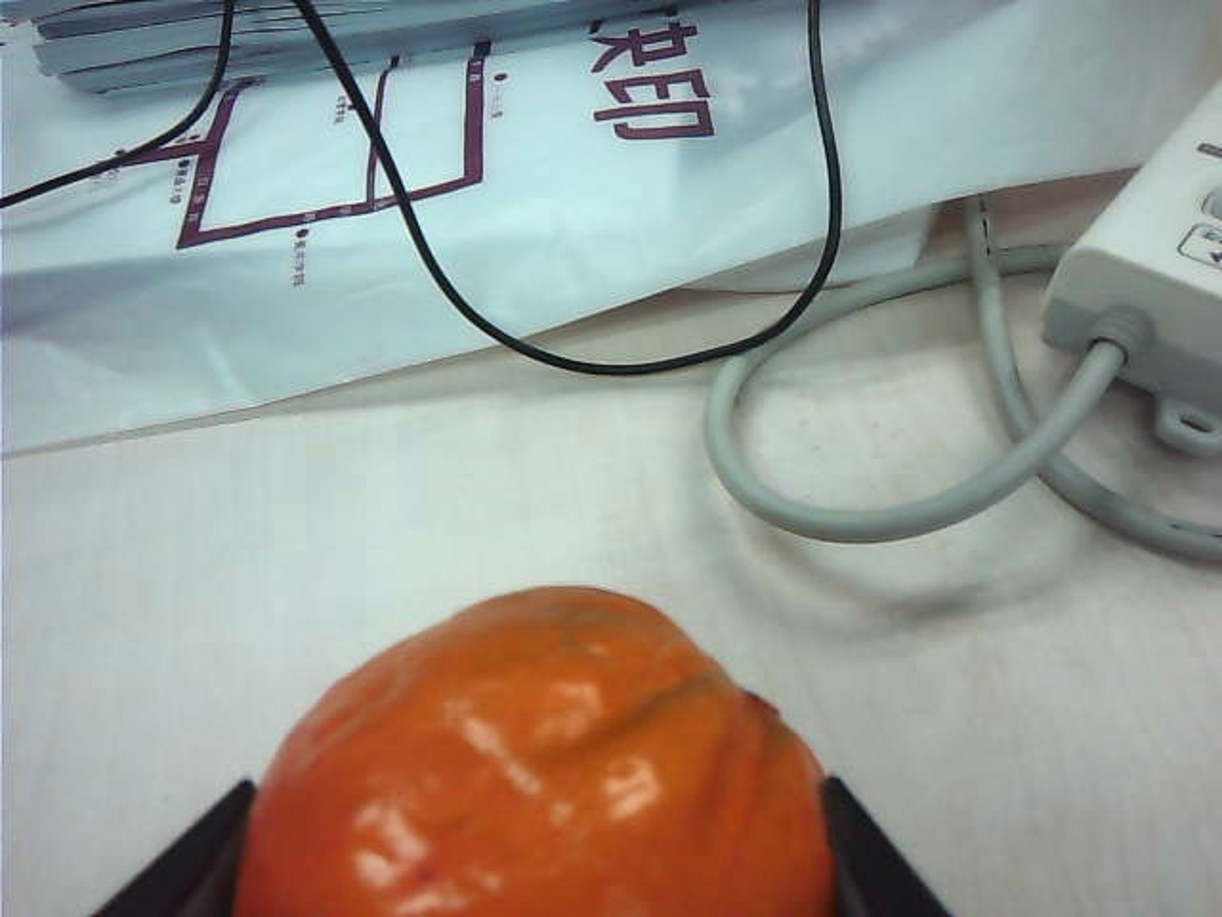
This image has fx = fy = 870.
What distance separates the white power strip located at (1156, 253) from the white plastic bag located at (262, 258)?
9.0 inches
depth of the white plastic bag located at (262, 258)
10.0 inches
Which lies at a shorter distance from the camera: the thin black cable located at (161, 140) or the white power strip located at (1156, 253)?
the white power strip
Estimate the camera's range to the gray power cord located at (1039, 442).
6.8 inches
